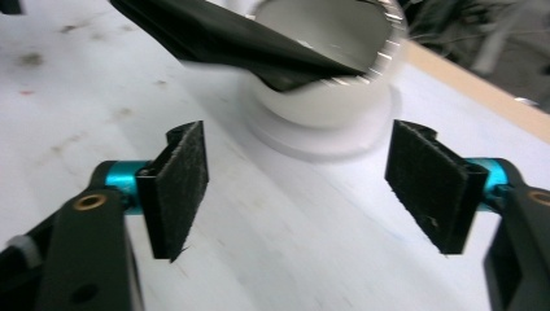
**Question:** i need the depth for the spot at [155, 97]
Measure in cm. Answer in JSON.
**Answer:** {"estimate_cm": 29.9}

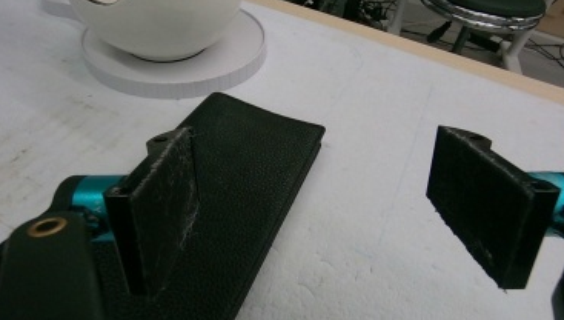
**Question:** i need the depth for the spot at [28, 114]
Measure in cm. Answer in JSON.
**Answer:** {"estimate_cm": 24.7}

